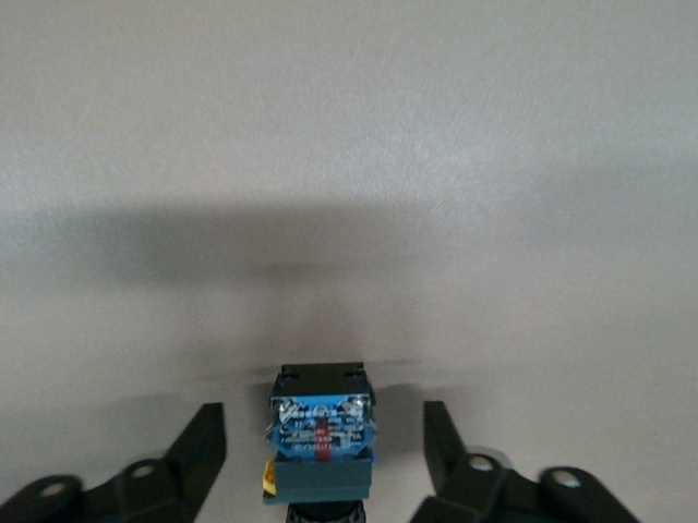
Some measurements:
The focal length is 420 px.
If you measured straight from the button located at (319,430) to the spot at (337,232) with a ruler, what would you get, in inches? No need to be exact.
My estimate is 3 in.

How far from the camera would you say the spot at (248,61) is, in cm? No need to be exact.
14 cm.

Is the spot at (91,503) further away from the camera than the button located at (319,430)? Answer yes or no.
No

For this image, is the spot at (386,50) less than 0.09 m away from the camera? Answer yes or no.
No

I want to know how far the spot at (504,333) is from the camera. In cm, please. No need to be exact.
Somewhere near 16 cm.

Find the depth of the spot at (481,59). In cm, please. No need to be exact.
Maybe 15 cm.

